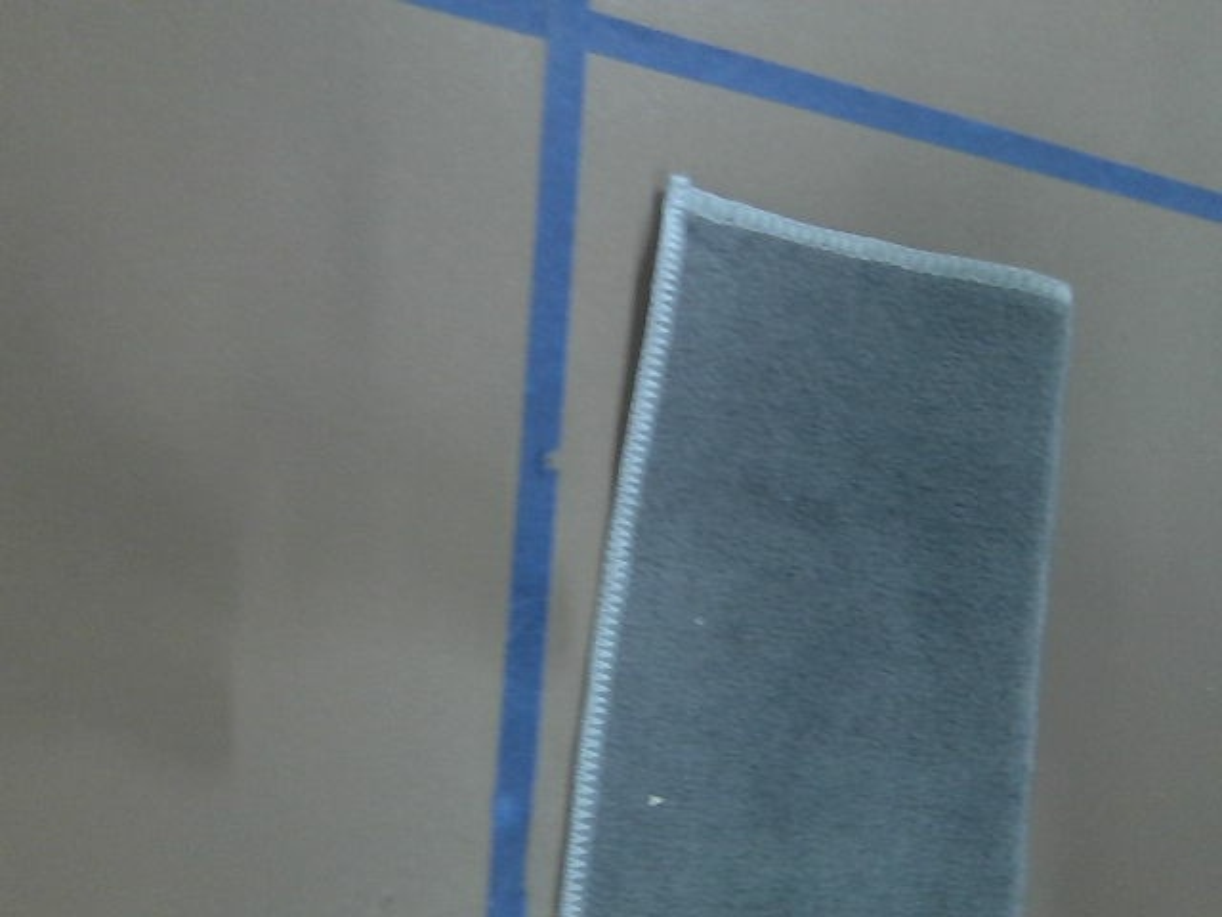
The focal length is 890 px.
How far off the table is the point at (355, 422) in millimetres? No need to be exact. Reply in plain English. It's 0 mm up.
